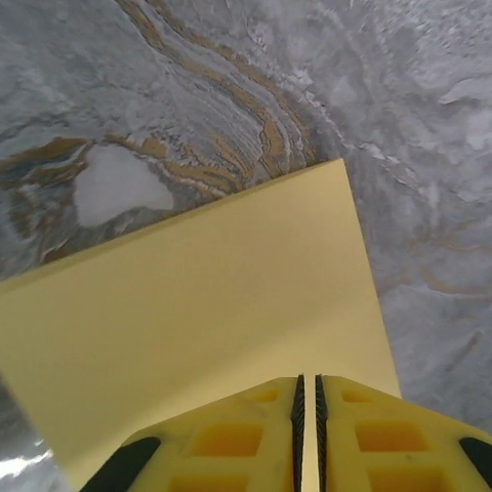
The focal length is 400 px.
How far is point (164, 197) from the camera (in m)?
0.10
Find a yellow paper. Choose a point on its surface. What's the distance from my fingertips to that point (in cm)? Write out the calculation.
Where the fingertips would meet: at (309, 397), depth ≈ 9.3 cm
Yellow paper: at (245, 291), depth ≈ 10.2 cm
Ahead = object depth - fingertip depth = 10.2 - 9.3 = 0.9 cm
Right of the fingertips ≈ -1.6 cm
Down from the fingertips ≈ -2.4 cm
Total distance = √(ahead² + right² + down²) = √(0.9² + (-1.6)² + (-2.4)²) = 3.0 cm
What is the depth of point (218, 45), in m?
0.10
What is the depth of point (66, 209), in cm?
8.9
